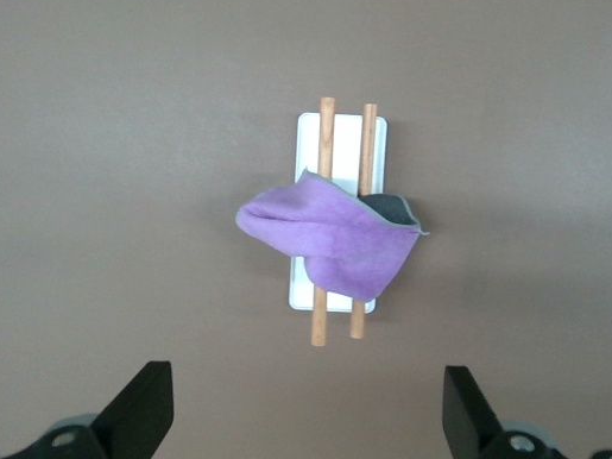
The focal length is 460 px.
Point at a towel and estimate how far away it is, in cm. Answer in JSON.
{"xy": [354, 241], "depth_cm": 44.5}
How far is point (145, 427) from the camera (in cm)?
13.0
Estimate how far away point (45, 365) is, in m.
0.583
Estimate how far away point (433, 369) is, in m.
0.586
